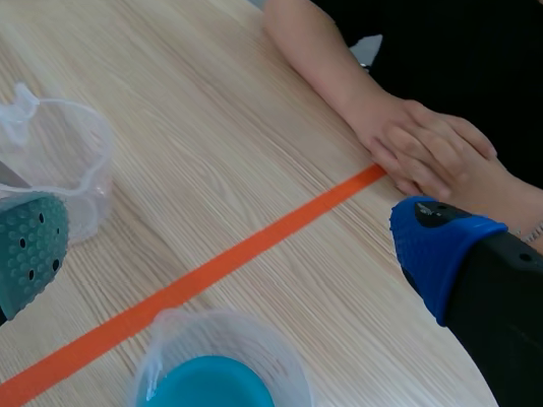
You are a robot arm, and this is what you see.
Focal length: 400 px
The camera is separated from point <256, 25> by 25.4 inches.
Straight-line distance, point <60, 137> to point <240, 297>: 7.8 inches.
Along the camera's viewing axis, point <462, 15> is 18.8 inches out.
